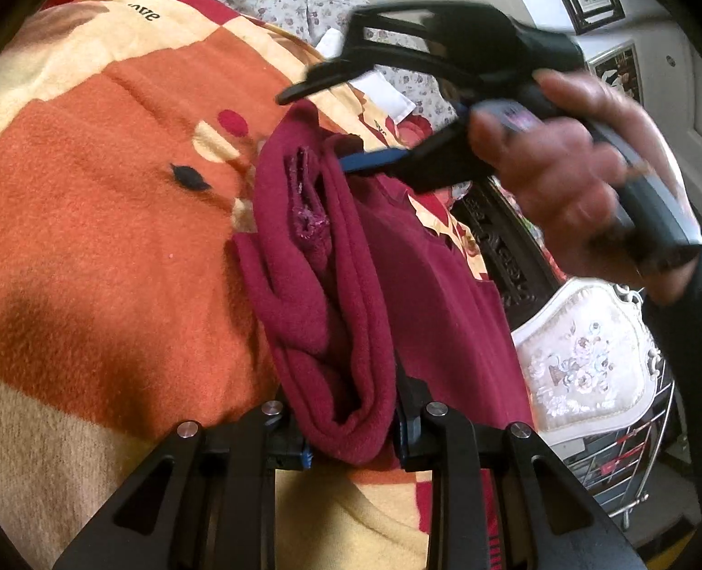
**Is point [245, 181] further away from the camera than point [550, 413]? True or false?**
False

**Which of these is closer to the viewer: point [134, 309] or point [524, 84]?**
Looks like point [134, 309].

**How far is point [193, 380] from me, looking through this camera, in centimeters? Round it.**
Approximately 7 cm.

**If I'm looking through this camera, how far away is point [462, 190], in centimeters? Round it.**
122 cm, roughly.

**Estimate the distance from the camera to point [578, 238]. Answer in centimeters. Round it.**
About 9 cm.

**Distance between point [134, 309] and point [193, 380] please
Answer in centimeters. Round it.**
About 3 cm, straight-line.

